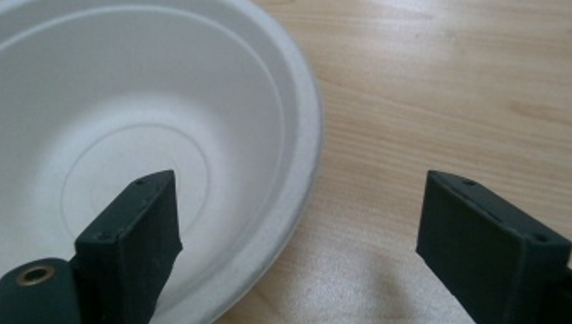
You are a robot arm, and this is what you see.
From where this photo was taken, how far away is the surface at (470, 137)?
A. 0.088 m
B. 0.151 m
B
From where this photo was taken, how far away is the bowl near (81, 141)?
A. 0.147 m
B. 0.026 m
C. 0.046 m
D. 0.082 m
A
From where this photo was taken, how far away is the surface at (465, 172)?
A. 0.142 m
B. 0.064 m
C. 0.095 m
A
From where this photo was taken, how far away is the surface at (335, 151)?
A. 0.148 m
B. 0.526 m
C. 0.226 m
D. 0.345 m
A
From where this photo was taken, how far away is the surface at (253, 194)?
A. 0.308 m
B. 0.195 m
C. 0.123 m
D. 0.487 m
C
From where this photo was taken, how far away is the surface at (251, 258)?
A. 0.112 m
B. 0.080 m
B
